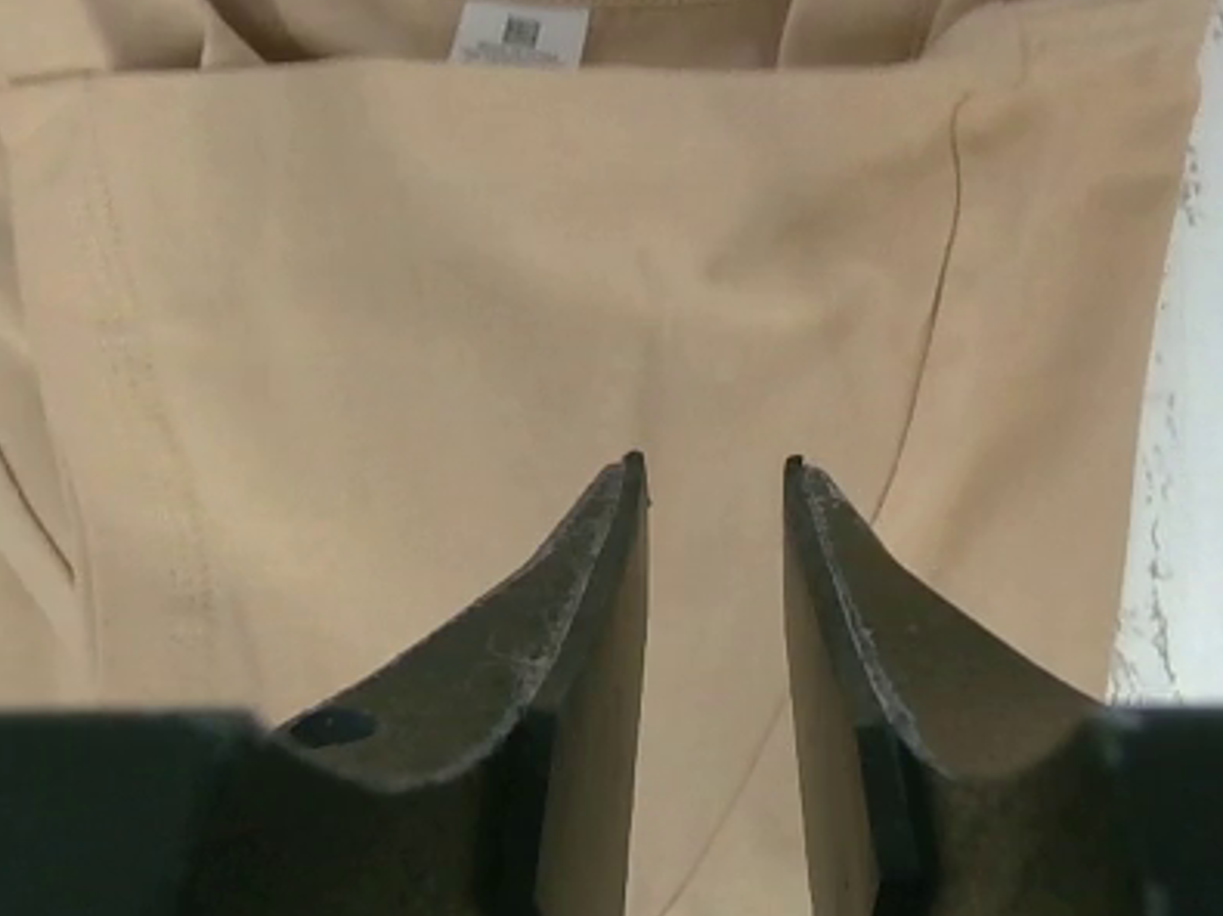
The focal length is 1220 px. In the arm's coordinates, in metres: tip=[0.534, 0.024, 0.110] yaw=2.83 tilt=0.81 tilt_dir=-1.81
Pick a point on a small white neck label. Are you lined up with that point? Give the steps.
Small white neck label: pixel (496, 29)
Going straight down, the gripper lands at: (750, 403)
Offset right in the image ≈ -0.050 m
Offset up in the image ≈ 0.072 m
Image right, in the arm's axes = (cos(yaw), sin(yaw)) = (cos(2.83), sin(2.83)) = (-0.952, 0.307)
Image up, in the arm's axes = (-sin(yaw), cos(yaw)) = (-0.307, -0.952)
Move = offset right × image right + offset up × image up = -0.050 × (-0.952, 0.307) + 0.072 × (-0.307, -0.952) = (0.025, -0.084) m
New position = tip + move = (0.534, 0.024) + (0.025, -0.084) = (0.559, -0.060) m
Distance to move = √(0.025² + (-0.084)²) = 0.088 m
Lined up (within 0.02 m)? 0.088 ≥ 0.02, so no
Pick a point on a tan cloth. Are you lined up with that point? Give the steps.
Tan cloth: pixel (261, 307)
Going straight down, the gripper lands at: (750, 403)
Offset right in the image ≈ -0.095 m
Offset up in the image ≈ 0.019 m
Image right, in the arm's axes = (cos(yaw), sin(yaw)) = (cos(2.83), sin(2.83)) = (-0.952, 0.307)
Image up, in the arm's axes = (-sin(yaw), cos(yaw)) = (-0.307, -0.952)
Move = offset right × image right + offset up × image up = -0.095 × (-0.952, 0.307) + 0.019 × (-0.307, -0.952) = (0.085, -0.047) m
New position = tip + move = (0.534, 0.024) + (0.085, -0.047) = (0.619, -0.023) m
Distance to move = √(0.085² + (-0.047)²) = 0.097 m
Lined up (within 0.02 m)? 0.097 ≥ 0.02, so no
